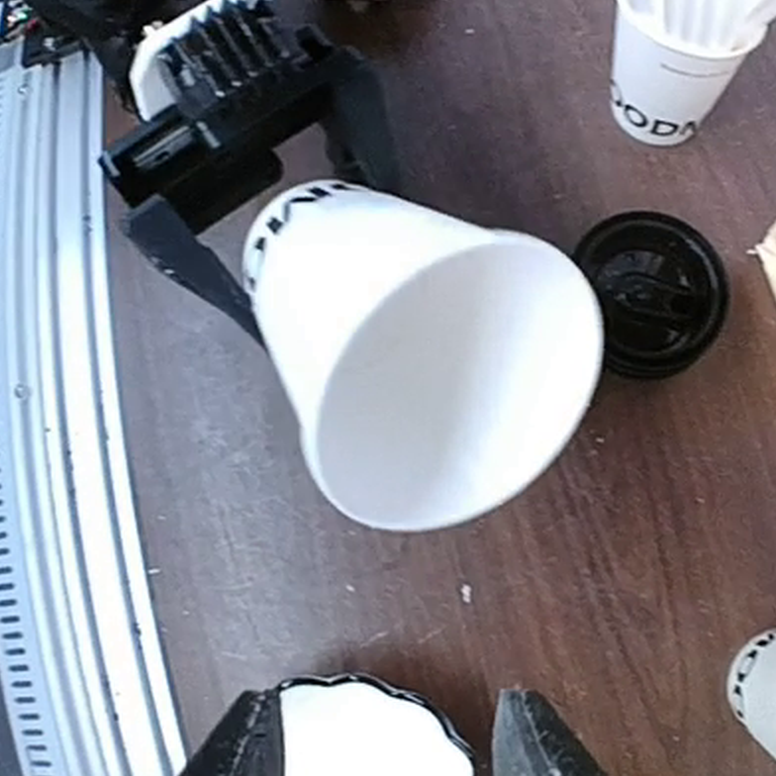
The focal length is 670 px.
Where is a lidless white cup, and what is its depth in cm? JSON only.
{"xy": [670, 84], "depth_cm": 33.2}
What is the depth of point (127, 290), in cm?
42.7
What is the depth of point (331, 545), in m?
0.367
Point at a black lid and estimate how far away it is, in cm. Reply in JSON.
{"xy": [656, 274], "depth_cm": 35.0}
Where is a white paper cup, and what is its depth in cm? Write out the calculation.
Pixel: (432, 337)
Endpoints: (360, 520), (449, 219)
Apparent span = sqrt((449 - 360)^2 + (520 - 219)^2) = 314 px
Real span: about 8.0 cm
Depth = focal length * real span / apparent span = 670 * 8.0 / 314 = 17.1 cm
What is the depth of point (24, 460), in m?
0.404
